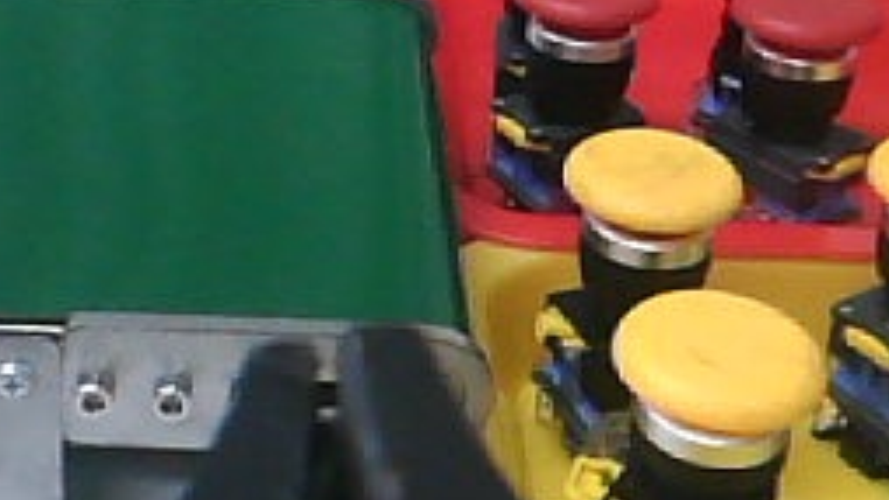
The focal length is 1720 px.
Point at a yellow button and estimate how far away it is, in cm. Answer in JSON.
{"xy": [722, 361], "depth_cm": 31.2}
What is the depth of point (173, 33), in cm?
43.6
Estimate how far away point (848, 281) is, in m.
0.43
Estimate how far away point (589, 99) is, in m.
0.46
